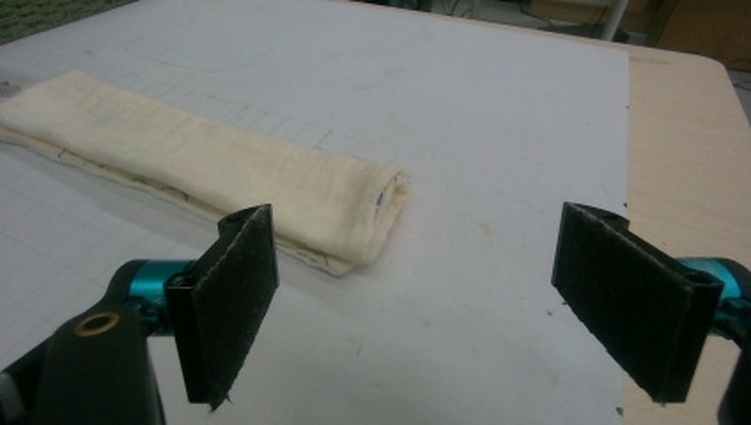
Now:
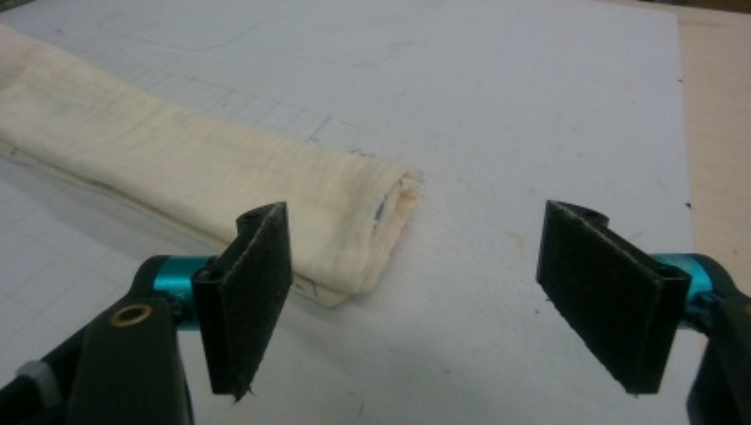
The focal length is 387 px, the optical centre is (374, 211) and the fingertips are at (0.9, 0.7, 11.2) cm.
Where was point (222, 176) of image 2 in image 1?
[248, 174]
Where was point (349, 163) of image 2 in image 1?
[353, 165]
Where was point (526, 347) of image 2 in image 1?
[490, 308]
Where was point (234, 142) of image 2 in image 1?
[256, 148]
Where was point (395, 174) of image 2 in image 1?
[391, 171]
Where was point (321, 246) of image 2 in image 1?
[334, 229]
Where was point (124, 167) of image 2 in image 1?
[165, 165]
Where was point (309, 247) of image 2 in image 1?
[324, 229]
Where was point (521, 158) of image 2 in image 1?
[492, 166]
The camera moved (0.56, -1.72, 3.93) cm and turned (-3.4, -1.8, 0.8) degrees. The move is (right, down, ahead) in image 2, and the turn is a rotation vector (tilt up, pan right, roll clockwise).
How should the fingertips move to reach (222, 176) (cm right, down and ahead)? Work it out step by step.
Same point in image 1: (248, 174)
Lens distortion: small
Without the rotation = (248, 174) rotated by (3.4, 1.8, -0.8) degrees = (260, 153)
Shift in x = 260 − 222 = 38 px
Pixels from centre = 260 − 374 = -114 px
Depth = (focal length × move right − pixels from centre × move ahead) / shift = (387 × 0.56 − (-114) × 3.93) / 38 = (216.72 − (-448.02)) / 38 = 664.74 / 38 = 17.5 cm
Right of the camera = (x − centre x) × depth / focal length = (222 − 374) × 17.5 / 387 = -6.9 cm
Down from the camera = (y − centre y) × depth / focal length = (176 − 211) × 17.5 / 387 = -1.6 cm
Offset = (right, down, depth) − fingertips = (-6.9, -1.6, 17.5) − (0.9, 0.7, 11.2) = (-7.8, -2.3, 6.3) cm
Between the fingers? no
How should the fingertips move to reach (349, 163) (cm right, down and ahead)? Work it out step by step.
Same point in image 1: (353, 165)
Lens distortion: small
Without the rotation = (353, 165) rotated by (3.4, 1.8, -0.8) degrees = (364, 142)
Shift in y = 142 − 163 = -21 px
Pixels from centre = 142 − 211 = -69 px
Depth = (focal length × move down − pixels from centre × move ahead) / shift = (387 × (-1.72) − (-69) × 3.93) / (-21) = (-665.64 − (-271.17)) / (-21) = -394.47 / (-21) = 18.8 cm
Right of the camera = (x − centre x) × depth / focal length = (349 − 374) × 18.8 / 387 = -1.2 cm
Down from the camera = (y − centre y) × depth / focal length = (163 − 211) × 18.8 / 387 = -2.3 cm
Offset = (right, down, depth) − fingertips = (-1.2, -2.3, 18.8) − (0.9, 0.7, 11.2) = (-2.1, -3.0, 7.6) cm
Between the fingers? no
